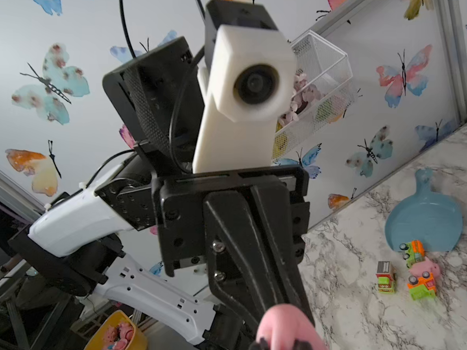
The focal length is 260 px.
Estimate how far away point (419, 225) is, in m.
0.563
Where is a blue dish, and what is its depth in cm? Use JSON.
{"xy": [424, 218], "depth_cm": 56.8}
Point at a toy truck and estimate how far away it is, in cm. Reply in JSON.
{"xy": [385, 271], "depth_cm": 50.4}
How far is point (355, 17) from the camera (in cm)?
60.6
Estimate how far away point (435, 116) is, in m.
0.742
